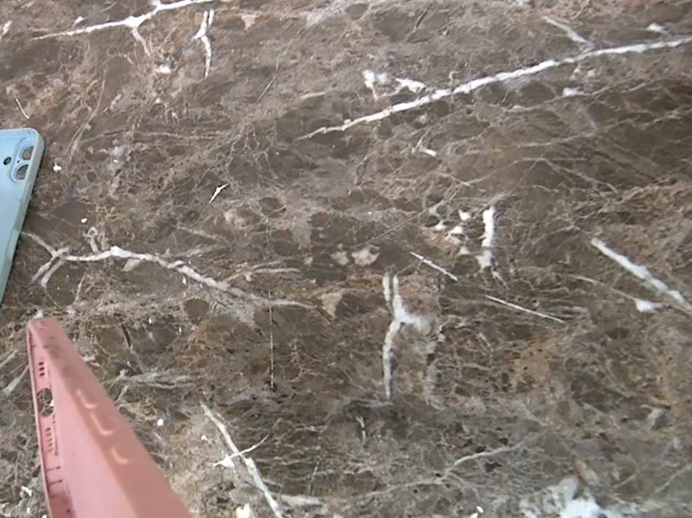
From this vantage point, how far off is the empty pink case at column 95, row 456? The depth is 0.097 m.
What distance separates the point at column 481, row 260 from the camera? The camera is 0.342 m from the point at column 481, row 260.
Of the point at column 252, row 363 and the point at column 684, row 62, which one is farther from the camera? The point at column 684, row 62, by depth.
